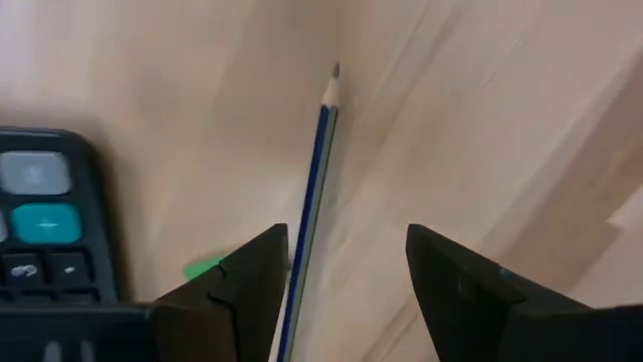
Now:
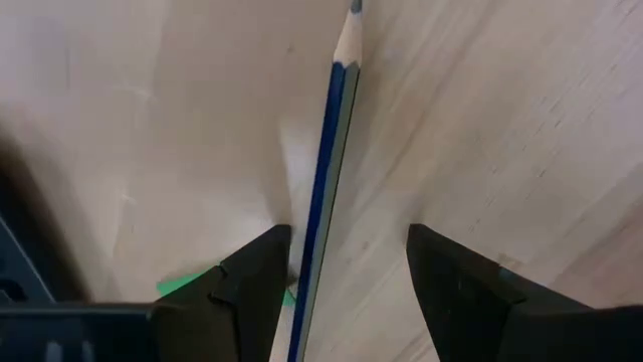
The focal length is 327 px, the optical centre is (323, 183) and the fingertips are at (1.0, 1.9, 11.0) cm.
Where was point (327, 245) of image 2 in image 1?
[314, 239]
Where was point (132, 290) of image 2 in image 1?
[165, 270]
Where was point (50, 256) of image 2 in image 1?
[111, 237]
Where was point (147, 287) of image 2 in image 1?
[177, 266]
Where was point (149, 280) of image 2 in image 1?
[179, 260]
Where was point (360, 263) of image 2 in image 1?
[344, 247]
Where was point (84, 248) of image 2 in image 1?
[139, 233]
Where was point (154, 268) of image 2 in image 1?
[185, 251]
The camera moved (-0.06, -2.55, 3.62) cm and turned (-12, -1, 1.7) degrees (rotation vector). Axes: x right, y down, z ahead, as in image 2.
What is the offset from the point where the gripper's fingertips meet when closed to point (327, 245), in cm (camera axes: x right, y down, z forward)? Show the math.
In image 1: (314, 239)
Lens distortion: small
Corrected for the turn = (314, 239) rotated by (12, 1, -1.7) degrees = (320, 170)
Parallax in y = 170 - 245 = -75 px
Pixels from centre = 170 - 183 = -13 px
Depth = (focal length * move down - pixels from centre * move ahead) / parallax = (327 * (-2.55) - (-13) * 3.62) / (-75) = (-833.85 - (-47.06)) / (-75) = -786.79 / (-75) = 10.5 cm
Right of the camera = (x - centre x) * depth / focal length = (327 - 323) * 10.5 / 327 = 0.1 cm
Down from the camera = (y - centre y) * depth / focal length = (245 - 183) * 10.5 / 327 = 2.0 cm
From the fingertips = (right, down, depth) - fingertips = (0.1, 2.0, 10.5) - (1.0, 1.9, 11.0) = (-0.9, 0.1, -0.5) cm
Between the fingers? yes
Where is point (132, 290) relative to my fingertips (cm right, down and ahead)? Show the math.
In image 1: (165, 270)
Lens distortion: small
Corrected for the turn = (165, 270) rotated by (12, 1, -1.7) degrees = (179, 203)
Parallax in y = 203 - 290 = -87 px
Pixels from centre = 203 - 183 = 20 px
Depth = (focal length * move down - pixels from centre * move ahead) / parallax = (327 * (-2.55) - 20 * 3.62) / (-87) = (-833.85 - 72.4) / (-87) = -906.25 / (-87) = 10.4 cm
Right of the camera = (x - centre x) * depth / focal length = (132 - 323) * 10.4 / 327 = -6.1 cm
Down from the camera = (y - centre y) * depth / focal length = (290 - 183) * 10.4 / 327 = 3.4 cm
From the fingertips = (right, down, depth) - fingertips = (-6.1, 3.4, 10.4) - (1.0, 1.9, 11.0) = (-7.1, 1.5, -0.6) cm
Between the fingers? no
